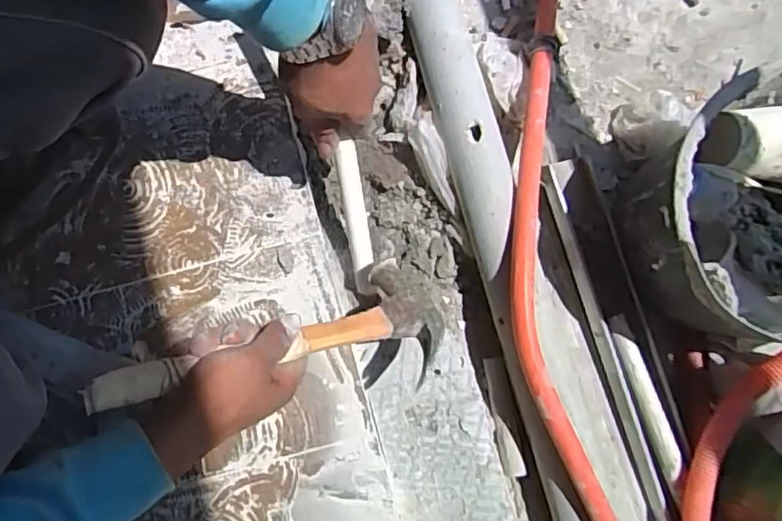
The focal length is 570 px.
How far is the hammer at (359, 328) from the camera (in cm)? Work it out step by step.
Edge pixels: (92, 380), (444, 332)
Physical span across the line of sight ≈ 28.1 cm
Apparent span = √((444 - 92)² + (380 - 332)²) = 355 px
Depth = focal length × physical span / apparent span = 570 × 28.1 / 355 = 45.1 cm
